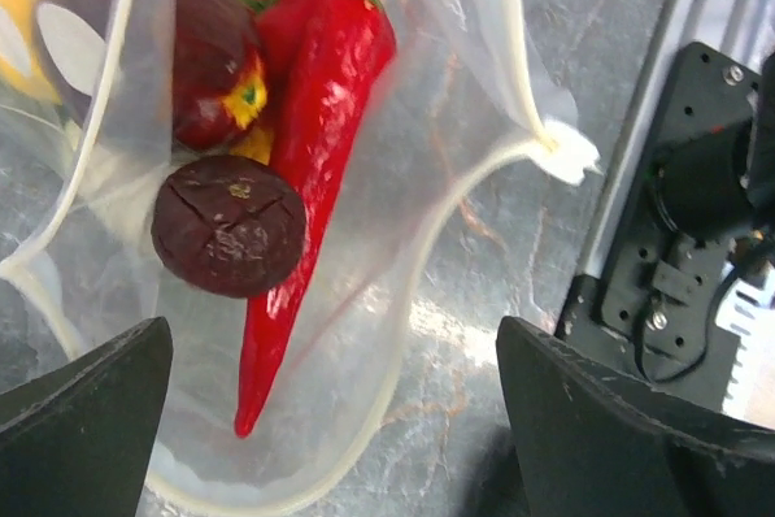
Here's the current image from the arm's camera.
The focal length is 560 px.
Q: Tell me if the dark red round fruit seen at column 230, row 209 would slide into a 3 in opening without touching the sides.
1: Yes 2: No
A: 1
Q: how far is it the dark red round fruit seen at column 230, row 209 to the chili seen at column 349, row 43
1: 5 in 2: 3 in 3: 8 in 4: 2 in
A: 2
